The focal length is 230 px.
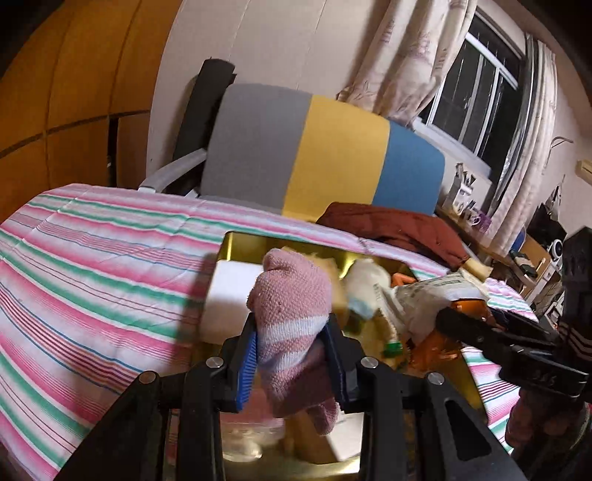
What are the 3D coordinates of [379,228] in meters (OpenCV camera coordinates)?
(0.220, -0.073, 0.533)

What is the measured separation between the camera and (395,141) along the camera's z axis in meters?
0.847

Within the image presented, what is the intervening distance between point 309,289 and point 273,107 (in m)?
0.926

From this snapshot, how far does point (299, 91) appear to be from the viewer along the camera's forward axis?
77.6cm

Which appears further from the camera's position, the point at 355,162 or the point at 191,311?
the point at 355,162

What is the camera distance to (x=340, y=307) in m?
0.208

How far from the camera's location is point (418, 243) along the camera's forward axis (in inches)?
19.49

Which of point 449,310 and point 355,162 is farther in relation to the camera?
point 355,162

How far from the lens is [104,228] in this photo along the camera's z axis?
0.280 meters

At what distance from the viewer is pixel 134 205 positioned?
0.354 metres

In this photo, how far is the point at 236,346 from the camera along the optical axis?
0.084 meters

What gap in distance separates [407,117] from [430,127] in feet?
1.178

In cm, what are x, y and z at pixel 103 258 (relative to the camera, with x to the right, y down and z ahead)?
(-25.5, 0.1, 23.1)

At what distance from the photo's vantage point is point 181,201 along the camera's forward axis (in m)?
0.402

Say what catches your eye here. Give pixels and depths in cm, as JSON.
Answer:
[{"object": "gold container", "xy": [241, 244], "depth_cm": 27.1}]

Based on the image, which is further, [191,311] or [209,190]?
[209,190]

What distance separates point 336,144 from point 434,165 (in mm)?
532

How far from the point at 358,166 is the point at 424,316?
87.1cm
